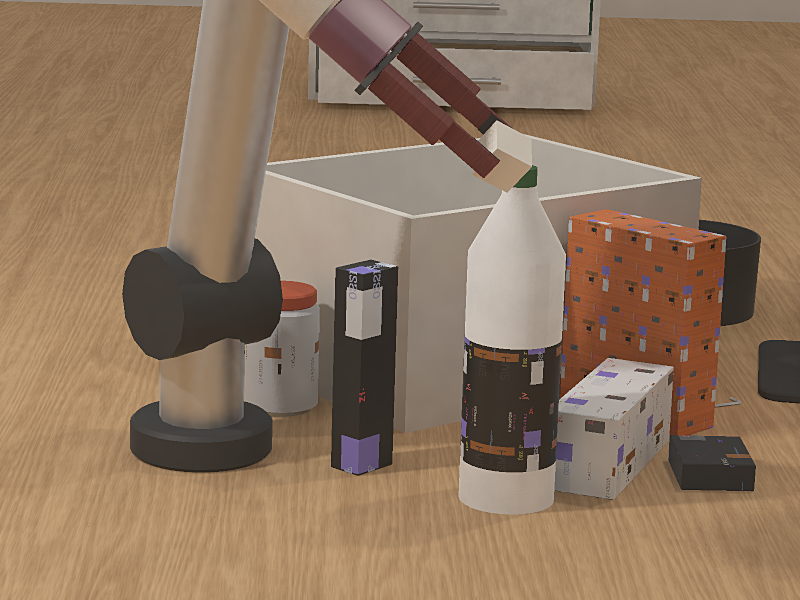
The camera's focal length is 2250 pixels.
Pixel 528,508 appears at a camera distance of 2.03 m.
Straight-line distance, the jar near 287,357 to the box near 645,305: 0.36 m.
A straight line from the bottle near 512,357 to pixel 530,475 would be 0.11 m long.
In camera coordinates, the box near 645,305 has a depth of 2.26 m.
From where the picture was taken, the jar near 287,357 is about 2.27 m away.
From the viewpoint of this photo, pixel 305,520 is 2.00 m away.
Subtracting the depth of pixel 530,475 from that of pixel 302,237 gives 0.32 m.
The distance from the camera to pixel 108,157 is 3.57 m.
